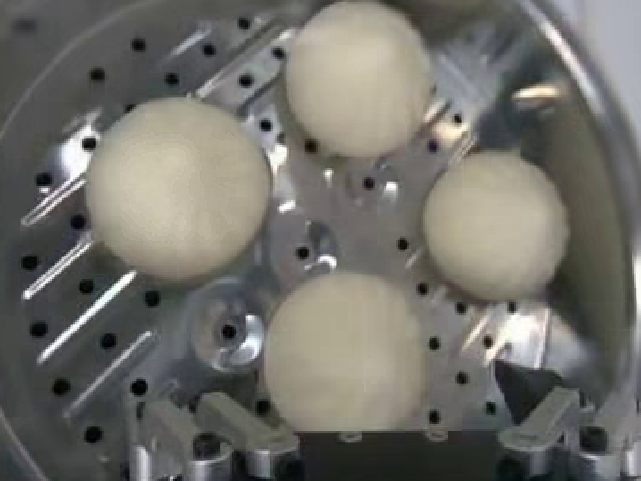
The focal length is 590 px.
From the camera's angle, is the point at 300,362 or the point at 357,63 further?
the point at 357,63

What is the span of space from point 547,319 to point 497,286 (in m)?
0.050

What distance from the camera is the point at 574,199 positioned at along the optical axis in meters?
0.297

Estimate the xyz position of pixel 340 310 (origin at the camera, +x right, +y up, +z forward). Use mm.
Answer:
(8, -27, 229)

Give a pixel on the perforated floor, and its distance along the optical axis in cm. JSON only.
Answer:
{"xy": [134, 351], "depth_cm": 25.5}

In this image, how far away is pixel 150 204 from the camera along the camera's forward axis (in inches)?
8.95

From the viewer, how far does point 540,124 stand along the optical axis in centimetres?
30.6

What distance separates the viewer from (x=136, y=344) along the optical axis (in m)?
0.256

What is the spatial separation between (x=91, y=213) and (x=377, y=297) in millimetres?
118

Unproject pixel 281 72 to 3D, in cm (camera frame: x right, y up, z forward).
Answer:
(-2.0, 8.6, 30.4)

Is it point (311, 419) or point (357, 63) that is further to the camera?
point (357, 63)

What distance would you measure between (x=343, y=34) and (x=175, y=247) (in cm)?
12.0

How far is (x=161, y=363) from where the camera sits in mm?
256

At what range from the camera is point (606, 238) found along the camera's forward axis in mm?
281

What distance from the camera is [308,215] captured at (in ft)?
0.954

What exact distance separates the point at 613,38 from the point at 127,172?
0.361m

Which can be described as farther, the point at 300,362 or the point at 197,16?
the point at 197,16

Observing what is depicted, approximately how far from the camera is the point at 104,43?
0.281 metres
